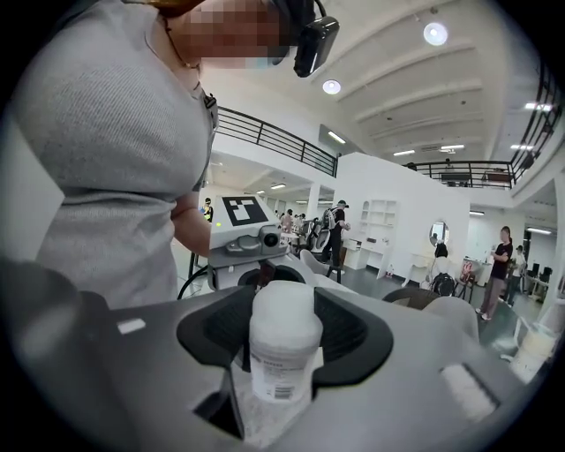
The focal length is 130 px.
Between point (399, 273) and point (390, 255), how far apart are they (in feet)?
1.565

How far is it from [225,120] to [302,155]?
8.294 ft

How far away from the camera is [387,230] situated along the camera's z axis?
2817 millimetres

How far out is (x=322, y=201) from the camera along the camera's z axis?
6.725 metres

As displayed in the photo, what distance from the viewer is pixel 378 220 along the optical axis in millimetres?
3036

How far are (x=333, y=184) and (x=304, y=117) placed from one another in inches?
103.69

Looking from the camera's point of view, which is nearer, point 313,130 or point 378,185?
point 378,185

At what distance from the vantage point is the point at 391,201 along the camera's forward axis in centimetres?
279.1

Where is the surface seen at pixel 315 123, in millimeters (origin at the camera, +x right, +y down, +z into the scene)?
(1089, -3712, 4233)

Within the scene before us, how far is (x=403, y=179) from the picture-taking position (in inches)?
100.40

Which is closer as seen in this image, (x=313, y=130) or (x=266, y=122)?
(x=266, y=122)

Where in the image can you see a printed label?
[280, 358]

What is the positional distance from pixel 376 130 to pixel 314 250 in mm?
6407

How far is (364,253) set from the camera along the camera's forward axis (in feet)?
10.074

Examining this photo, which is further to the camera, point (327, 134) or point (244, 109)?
point (327, 134)

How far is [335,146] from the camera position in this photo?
639.2 cm

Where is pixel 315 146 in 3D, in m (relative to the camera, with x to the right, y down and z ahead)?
(1.018, -2.669, 4.218)

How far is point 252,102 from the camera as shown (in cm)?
320.6
